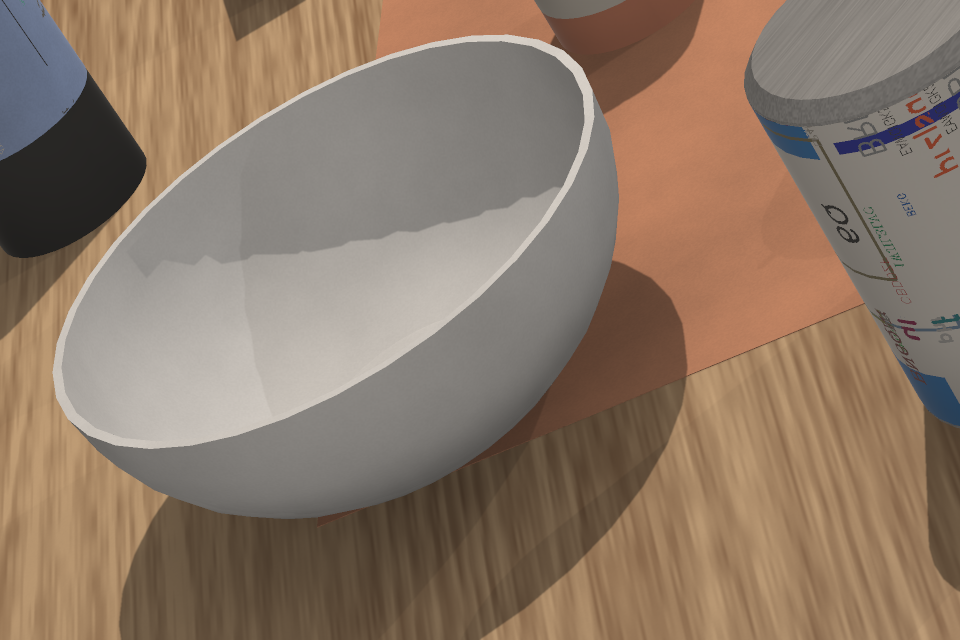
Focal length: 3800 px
Which object, the spot at pixel (567,536) or the spot at pixel (702,78), has more distance to the camera? Answer: The spot at pixel (702,78).
Which object, the spot at pixel (104,135) or the spot at pixel (154,314), has more distance to the camera? Answer: The spot at pixel (104,135).
What distance is the spot at pixel (606,34) from the camera at? Answer: 1219 mm.
